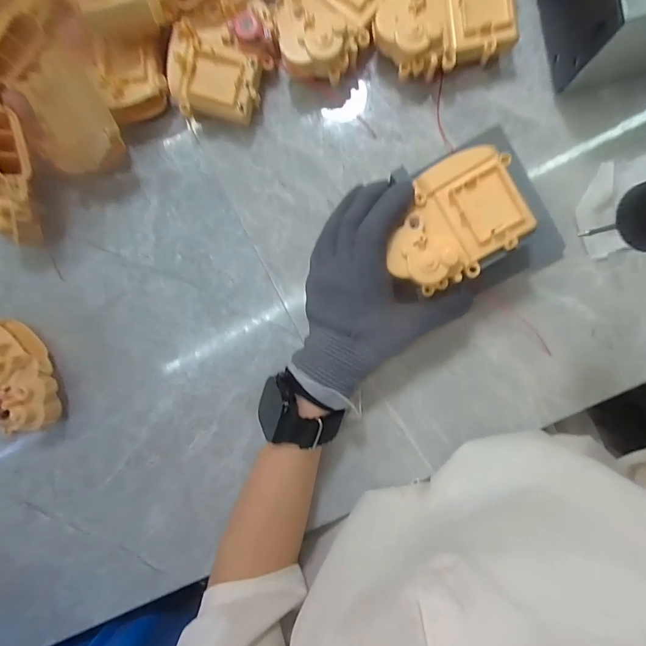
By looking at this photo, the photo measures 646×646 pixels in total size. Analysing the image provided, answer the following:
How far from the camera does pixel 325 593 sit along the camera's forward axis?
24.6cm

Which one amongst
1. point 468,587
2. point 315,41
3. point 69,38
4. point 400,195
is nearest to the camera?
point 468,587

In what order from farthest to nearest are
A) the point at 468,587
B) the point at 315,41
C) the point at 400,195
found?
the point at 315,41 > the point at 400,195 > the point at 468,587

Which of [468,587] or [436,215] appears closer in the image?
[468,587]

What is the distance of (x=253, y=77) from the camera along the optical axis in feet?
0.985

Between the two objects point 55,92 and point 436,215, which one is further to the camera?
point 55,92

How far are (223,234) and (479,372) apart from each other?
247 mm

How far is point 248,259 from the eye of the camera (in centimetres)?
33.3

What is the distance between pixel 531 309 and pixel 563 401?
0.079 meters

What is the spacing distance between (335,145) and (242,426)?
0.838 feet

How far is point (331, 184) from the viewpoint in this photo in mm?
319

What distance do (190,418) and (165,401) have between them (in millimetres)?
29

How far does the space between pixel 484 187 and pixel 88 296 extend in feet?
1.143

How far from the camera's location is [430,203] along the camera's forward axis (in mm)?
258

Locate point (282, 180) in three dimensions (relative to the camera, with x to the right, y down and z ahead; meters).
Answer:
(-0.034, -0.121, 0.323)

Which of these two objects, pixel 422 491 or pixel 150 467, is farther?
pixel 150 467

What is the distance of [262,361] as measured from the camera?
0.338 m

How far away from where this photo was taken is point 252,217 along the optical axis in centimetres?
33.1

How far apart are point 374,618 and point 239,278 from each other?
0.859ft

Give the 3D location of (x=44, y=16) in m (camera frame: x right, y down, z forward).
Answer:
(-0.224, -0.247, 0.307)

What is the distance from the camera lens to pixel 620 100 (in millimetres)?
290

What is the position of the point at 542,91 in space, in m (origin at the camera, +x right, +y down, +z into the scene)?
(0.170, -0.180, 0.296)

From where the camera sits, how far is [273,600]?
27.3cm
